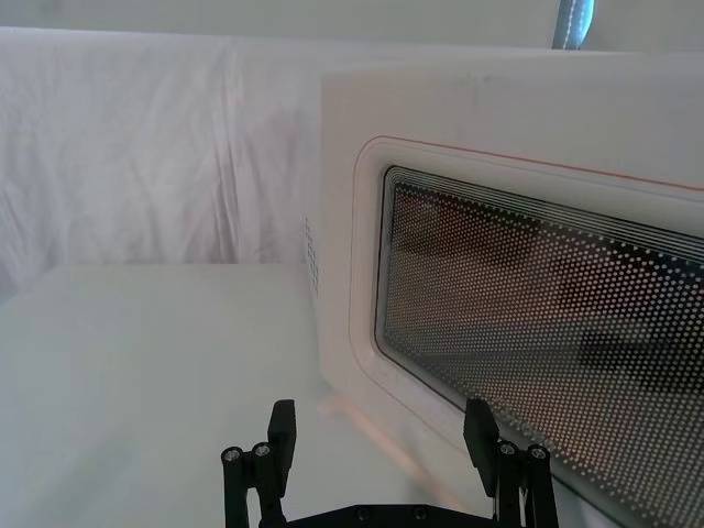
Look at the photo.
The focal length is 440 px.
How far does the spot at <465, 285> lie from the point of view of this shot? Give it in centimeters.
around 22.0cm
Can you tell if the spot at <189, 284> is closer to the camera than the spot at <438, 299>?
no
Does the spot at <458, 452> or the spot at <114, 213> sit farther from the camera?
the spot at <114, 213>
Estimate the distance from the camera to the spot at <202, 42>. Give it in centimeters.
around 59.1cm
The spot at <421, 325> — depth? Give it in centimeters.
around 25.2cm
